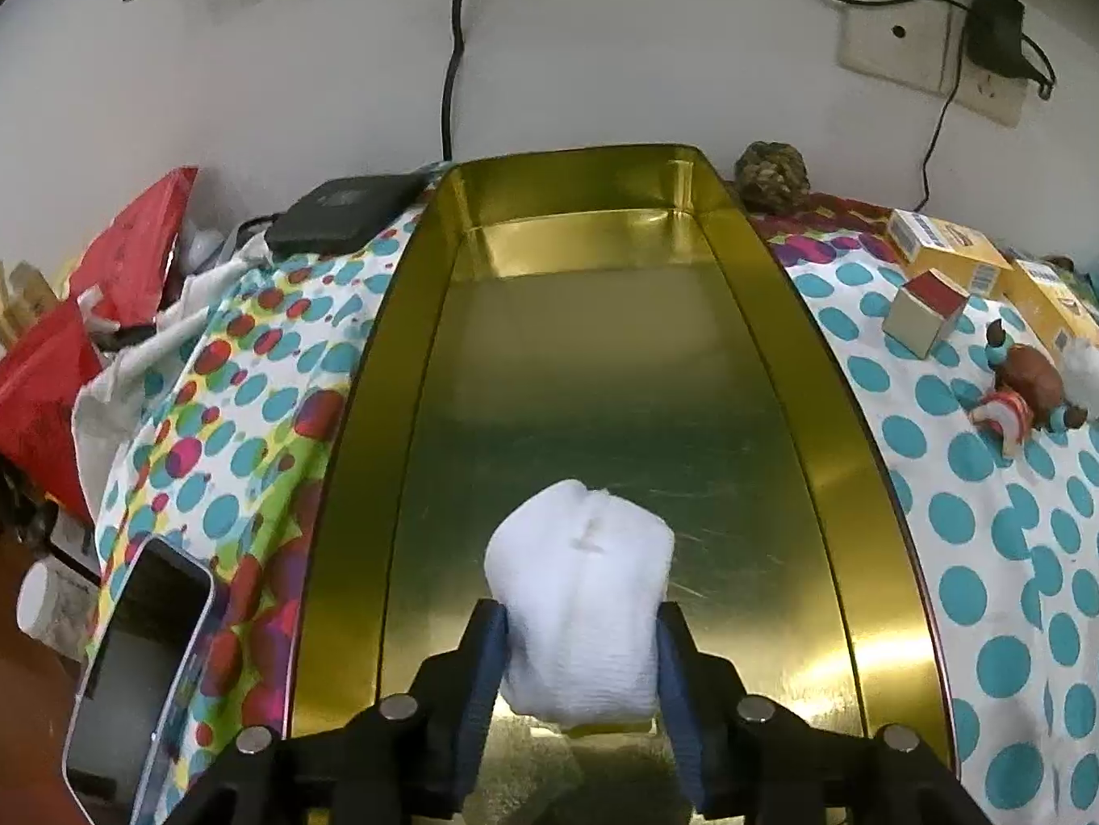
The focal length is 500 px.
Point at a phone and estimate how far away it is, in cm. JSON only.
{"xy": [160, 588], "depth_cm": 15.8}
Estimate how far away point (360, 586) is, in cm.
14.0
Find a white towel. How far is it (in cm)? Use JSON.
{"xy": [577, 563], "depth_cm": 11.2}
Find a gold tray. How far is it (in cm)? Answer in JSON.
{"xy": [586, 315], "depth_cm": 23.3}
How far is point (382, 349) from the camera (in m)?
0.168
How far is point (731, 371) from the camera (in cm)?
20.4
